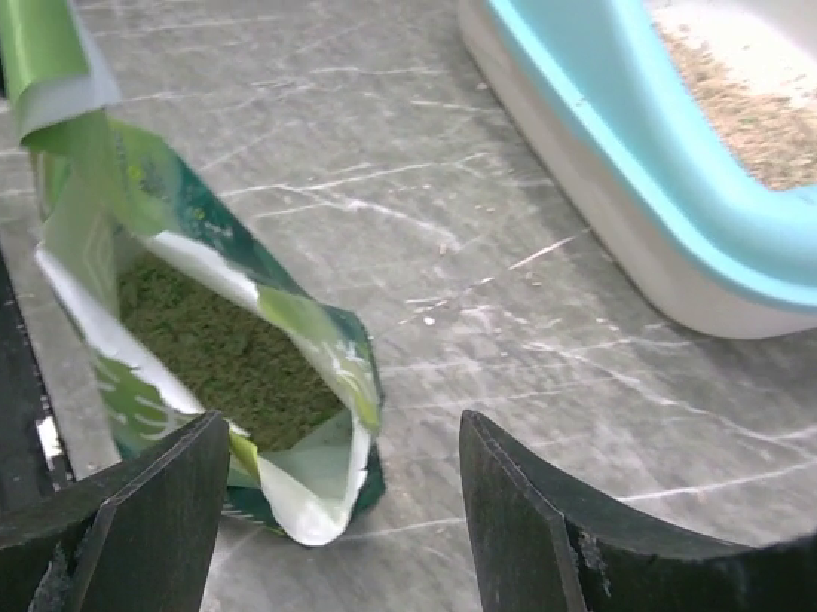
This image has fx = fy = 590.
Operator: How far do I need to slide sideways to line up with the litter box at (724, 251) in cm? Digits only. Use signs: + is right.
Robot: 20.6
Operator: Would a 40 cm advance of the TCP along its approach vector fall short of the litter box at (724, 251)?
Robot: no
